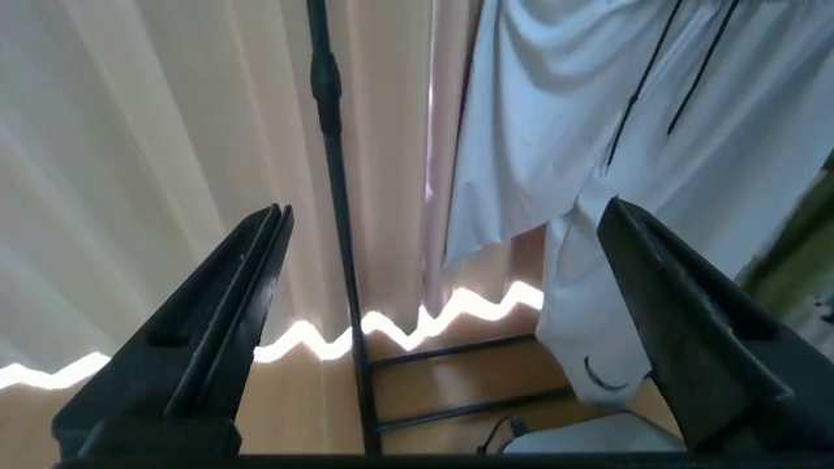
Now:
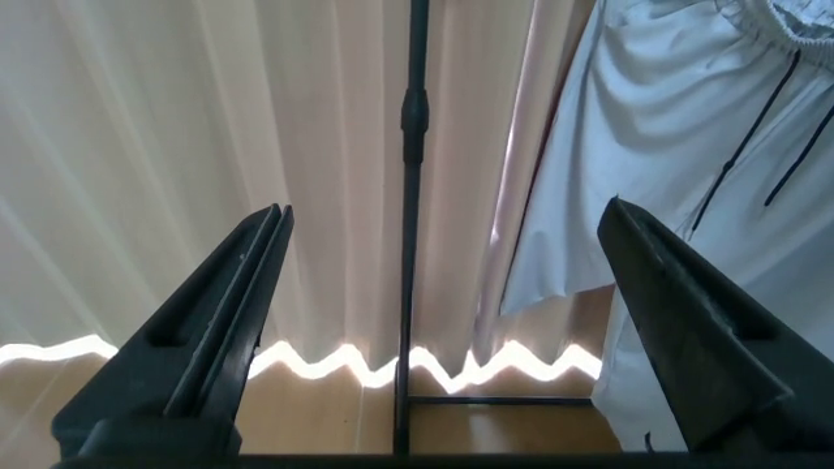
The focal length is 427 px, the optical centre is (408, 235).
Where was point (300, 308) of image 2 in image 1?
hidden
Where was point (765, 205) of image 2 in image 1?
[668, 133]
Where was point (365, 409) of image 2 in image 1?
[327, 382]
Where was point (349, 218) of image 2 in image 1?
[278, 195]
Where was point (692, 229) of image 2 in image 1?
[607, 165]
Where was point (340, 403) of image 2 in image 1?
[301, 380]
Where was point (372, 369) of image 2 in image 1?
[328, 341]
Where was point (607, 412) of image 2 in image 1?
[551, 344]
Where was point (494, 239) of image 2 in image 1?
[429, 195]
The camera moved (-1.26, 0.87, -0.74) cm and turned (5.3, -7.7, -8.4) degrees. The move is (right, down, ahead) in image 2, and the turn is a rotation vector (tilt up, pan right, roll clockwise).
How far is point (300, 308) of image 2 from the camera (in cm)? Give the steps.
Match in image 1: hidden, so can't triangulate
Estimated depth ≈ 110.1 cm
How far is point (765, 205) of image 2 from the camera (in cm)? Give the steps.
Match in image 1: (668, 133)
Lens distortion: small
With the camera's turn undone = (668, 133) rotated by (-5.3, 7.7, 8.4) degrees = (760, 212)
Shift in y = 212 - 205 = 7 px, too small to triangulate
Estimated depth ≈ 48.4 cm
